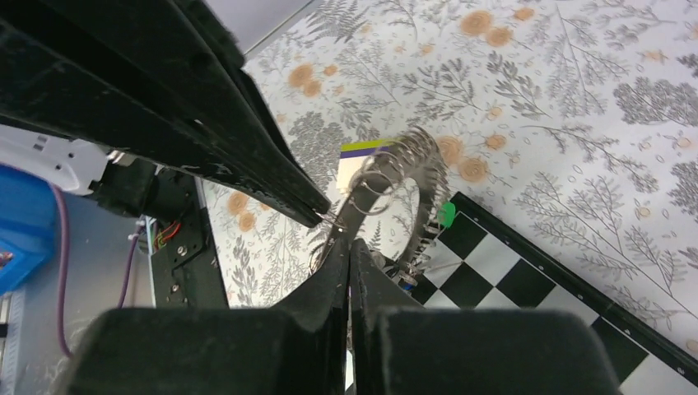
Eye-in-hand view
From the fingertips, how far forward (along the gripper axis) is the chessboard at (x=493, y=271)? The chessboard at (x=493, y=271) is 7.6 cm ahead.
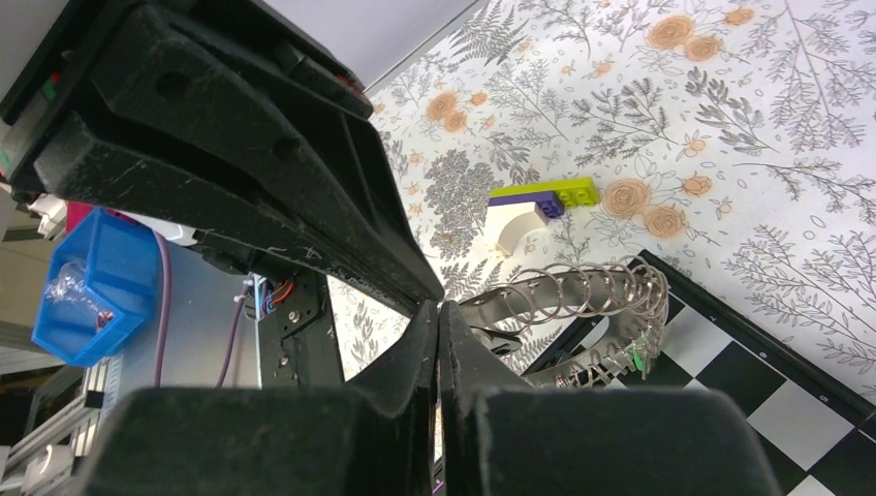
From the fingertips, how far forward (along the gripper axis) is the chessboard at (x=810, y=417)? The chessboard at (x=810, y=417) is 0.9 cm ahead.
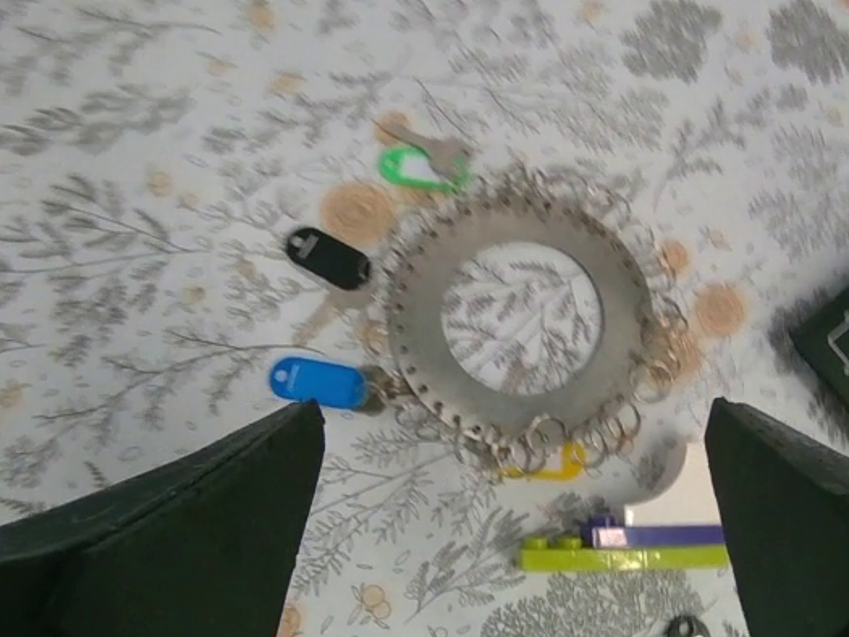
From the fingertips, how far forward (along the gripper axis) is the blue key at (x=304, y=380)? The blue key at (x=304, y=380) is 12.3 cm ahead.
